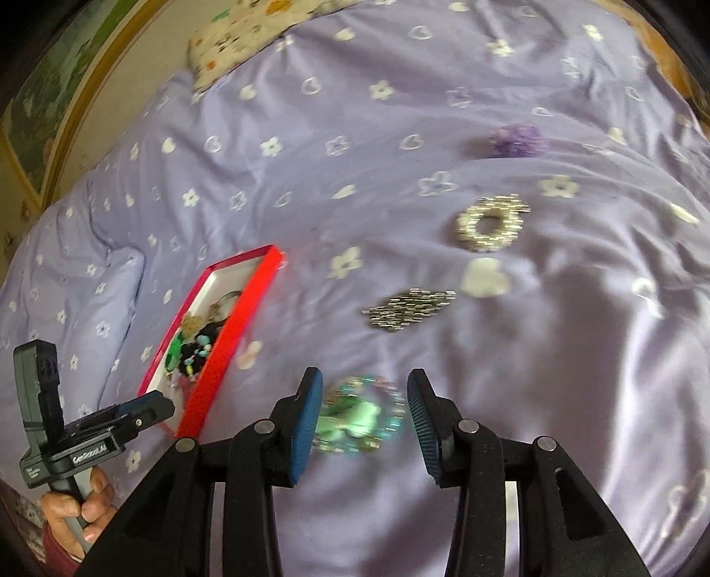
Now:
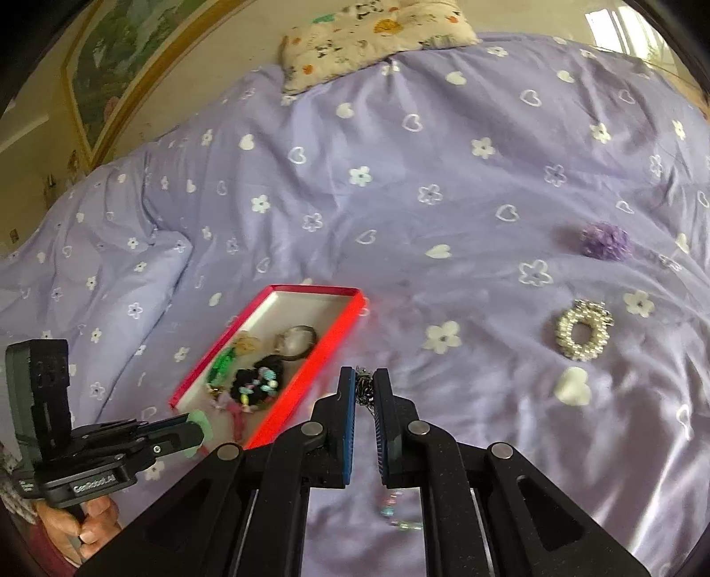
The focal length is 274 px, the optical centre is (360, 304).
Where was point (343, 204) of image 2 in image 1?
[260, 177]
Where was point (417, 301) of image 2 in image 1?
[324, 240]
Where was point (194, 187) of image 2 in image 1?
[132, 201]
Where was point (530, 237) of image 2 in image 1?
[434, 156]
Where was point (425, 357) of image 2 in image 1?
[329, 286]
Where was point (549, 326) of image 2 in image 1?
[449, 226]
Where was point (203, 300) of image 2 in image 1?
[159, 301]
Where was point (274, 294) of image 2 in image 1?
[212, 274]
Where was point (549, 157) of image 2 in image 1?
[448, 82]
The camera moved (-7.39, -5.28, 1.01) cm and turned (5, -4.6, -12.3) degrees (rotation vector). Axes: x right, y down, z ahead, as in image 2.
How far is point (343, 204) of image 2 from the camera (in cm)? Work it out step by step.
In image 1: (260, 177)
Lens distortion: too large to triangulate
Depth: about 52.5 cm
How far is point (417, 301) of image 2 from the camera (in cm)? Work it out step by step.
In image 1: (324, 240)
Lens distortion: small
Corrected for the turn = (324, 240) rotated by (-5, 4.6, 12.3) degrees = (358, 261)
Parallax in x = 358 - 417 = -59 px
Pixels from centre = 358 - 360 = -2 px
Depth = (focal length * move right - pixels from centre * move ahead) / parallax = (274 * (-7.39) - (-2) * 1.01) / (-59) = (-2024.86 - (-2.02)) / (-59) = -2022.84 / (-59) = 34.3 cm
